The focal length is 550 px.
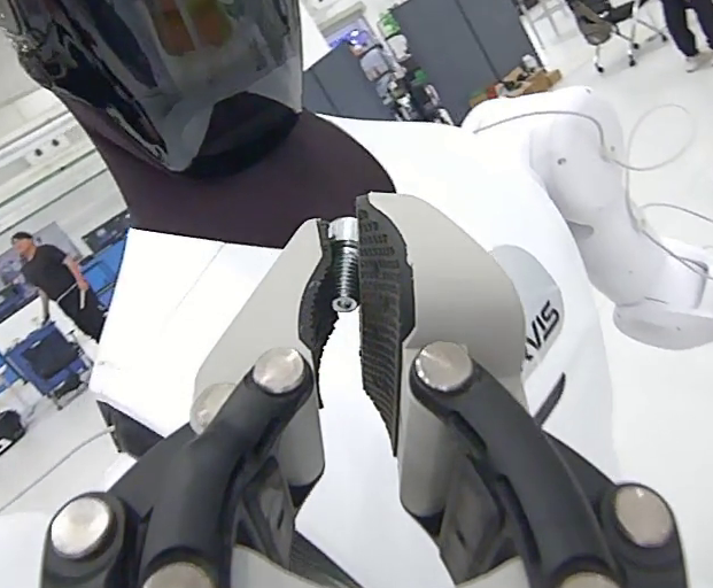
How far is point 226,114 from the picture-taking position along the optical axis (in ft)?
0.988

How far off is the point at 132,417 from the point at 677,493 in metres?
1.474

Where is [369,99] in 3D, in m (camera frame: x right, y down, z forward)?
(0.029, -1.552, 4.356)

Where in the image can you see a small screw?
(342,276)

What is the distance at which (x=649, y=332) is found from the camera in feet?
1.983

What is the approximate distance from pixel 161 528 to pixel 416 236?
0.065 m

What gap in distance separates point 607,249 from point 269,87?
363mm

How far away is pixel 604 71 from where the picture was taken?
14.895 feet

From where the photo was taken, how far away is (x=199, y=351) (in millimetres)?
292

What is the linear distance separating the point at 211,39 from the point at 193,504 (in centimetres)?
25.5

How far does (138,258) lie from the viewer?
333 millimetres

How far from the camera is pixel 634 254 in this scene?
52.6 cm

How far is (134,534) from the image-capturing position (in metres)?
0.076

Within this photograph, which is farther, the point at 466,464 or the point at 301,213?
the point at 301,213

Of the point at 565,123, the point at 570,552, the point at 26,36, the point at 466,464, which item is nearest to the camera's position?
the point at 570,552

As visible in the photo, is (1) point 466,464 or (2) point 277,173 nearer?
(1) point 466,464

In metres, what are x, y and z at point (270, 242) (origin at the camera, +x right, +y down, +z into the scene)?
(-0.052, -0.027, 0.310)

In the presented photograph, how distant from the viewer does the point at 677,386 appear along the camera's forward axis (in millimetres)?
1617
